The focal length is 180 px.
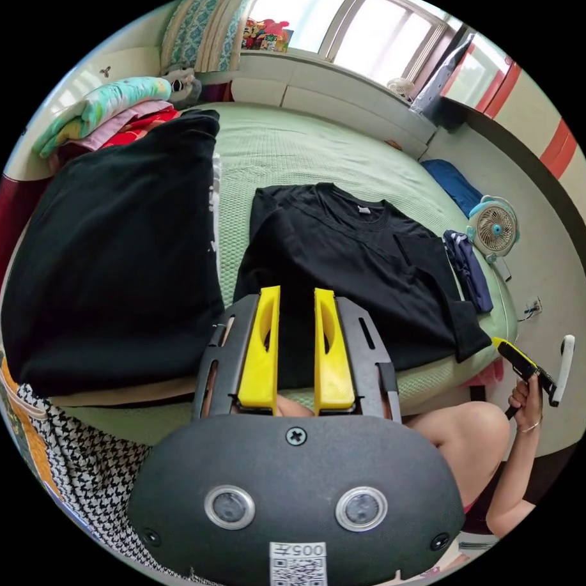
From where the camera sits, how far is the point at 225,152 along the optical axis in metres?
0.390

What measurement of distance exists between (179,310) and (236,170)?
35.9 centimetres

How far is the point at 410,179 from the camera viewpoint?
0.672 metres

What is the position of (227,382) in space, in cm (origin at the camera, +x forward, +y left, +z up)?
(6.5, 2.7, -3.6)

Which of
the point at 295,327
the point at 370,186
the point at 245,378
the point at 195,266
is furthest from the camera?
the point at 370,186

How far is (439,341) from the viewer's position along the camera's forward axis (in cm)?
27.3

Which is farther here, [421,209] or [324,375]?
[421,209]

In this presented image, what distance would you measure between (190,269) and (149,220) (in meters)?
0.066

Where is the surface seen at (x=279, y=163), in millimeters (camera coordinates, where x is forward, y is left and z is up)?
(396, 37, 335)

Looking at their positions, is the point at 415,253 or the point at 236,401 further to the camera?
the point at 415,253

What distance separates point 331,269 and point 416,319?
0.582 ft

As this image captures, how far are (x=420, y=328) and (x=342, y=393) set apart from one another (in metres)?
0.294

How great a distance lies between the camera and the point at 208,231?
0.562ft

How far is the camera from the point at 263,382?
0.219 ft

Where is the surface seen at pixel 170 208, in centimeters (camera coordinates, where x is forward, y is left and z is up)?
(14.1, 11.9, 8.3)

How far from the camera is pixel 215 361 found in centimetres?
7.5

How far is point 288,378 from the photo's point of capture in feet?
0.679

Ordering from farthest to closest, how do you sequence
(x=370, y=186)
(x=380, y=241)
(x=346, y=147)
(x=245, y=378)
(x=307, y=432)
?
(x=346, y=147) → (x=370, y=186) → (x=380, y=241) → (x=245, y=378) → (x=307, y=432)

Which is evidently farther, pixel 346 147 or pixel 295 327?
pixel 346 147

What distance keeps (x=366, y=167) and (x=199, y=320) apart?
745 millimetres

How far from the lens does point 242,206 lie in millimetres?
296

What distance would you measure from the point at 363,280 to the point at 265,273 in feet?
0.531

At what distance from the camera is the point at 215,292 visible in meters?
0.178
